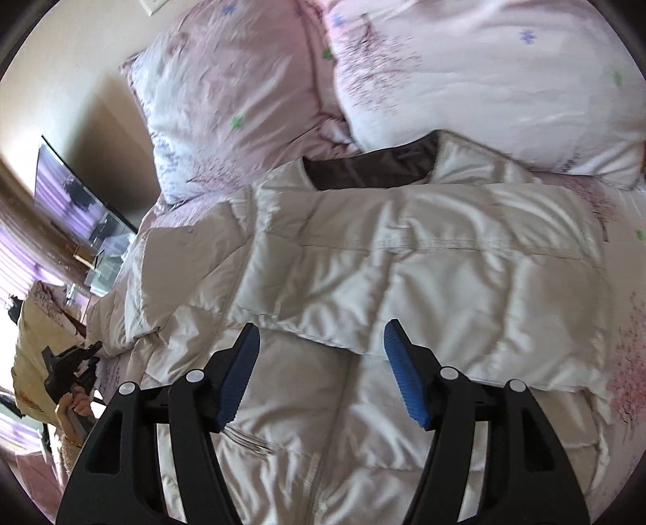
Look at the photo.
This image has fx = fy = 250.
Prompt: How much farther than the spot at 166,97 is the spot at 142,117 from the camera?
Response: ~6.6 centimeters

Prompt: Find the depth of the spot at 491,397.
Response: ~6.2 centimeters

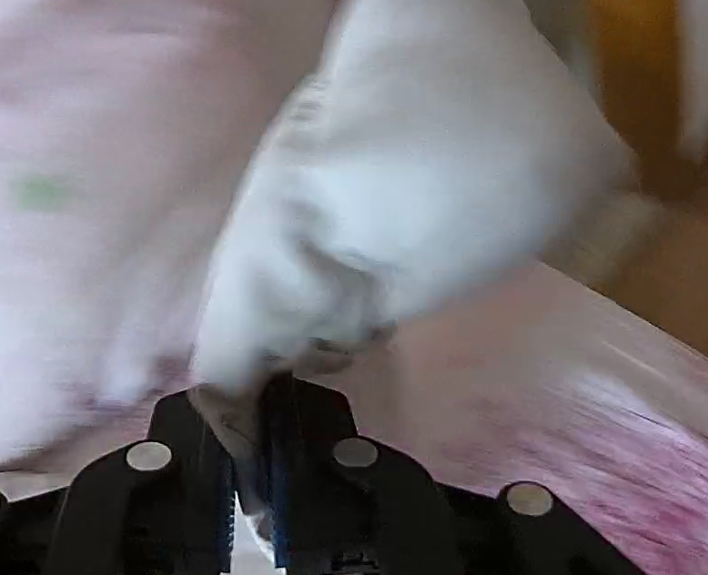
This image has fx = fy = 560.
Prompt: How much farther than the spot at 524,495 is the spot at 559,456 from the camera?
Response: ~22.7 centimeters

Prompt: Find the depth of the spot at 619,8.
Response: ~126.7 centimeters

